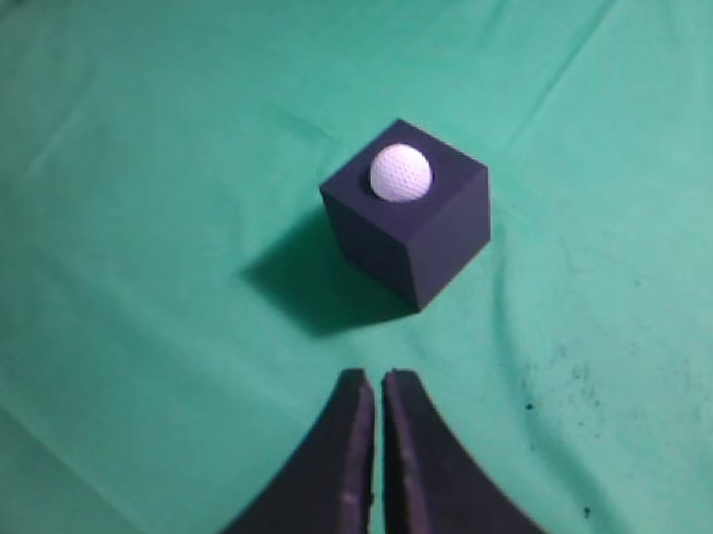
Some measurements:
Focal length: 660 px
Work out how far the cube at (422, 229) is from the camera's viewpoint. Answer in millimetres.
399
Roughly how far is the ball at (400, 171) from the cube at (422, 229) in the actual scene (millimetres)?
40
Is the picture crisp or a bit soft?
It looks a bit soft and blurry, without much fine detail.
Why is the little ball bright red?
The ball isn't red; it looks white or pale pink.
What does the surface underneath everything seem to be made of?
Green fabric, it seems
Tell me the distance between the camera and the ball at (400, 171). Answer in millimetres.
409
